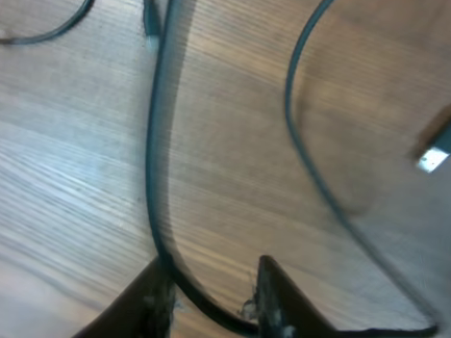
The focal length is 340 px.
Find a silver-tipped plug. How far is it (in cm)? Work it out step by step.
Position in the image: (432, 158)
Endpoints: (422, 167), (441, 150)
Apparent size = sqrt((441 - 422)^2 + (167 - 150)^2) = 25 px
Physical size: about 1.5 cm
Depth = focal length * physical size / apparent size = 340 * 1.5 / 25 = 20.4 cm
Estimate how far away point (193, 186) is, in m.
0.243
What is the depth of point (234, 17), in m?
0.201
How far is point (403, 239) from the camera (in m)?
0.233
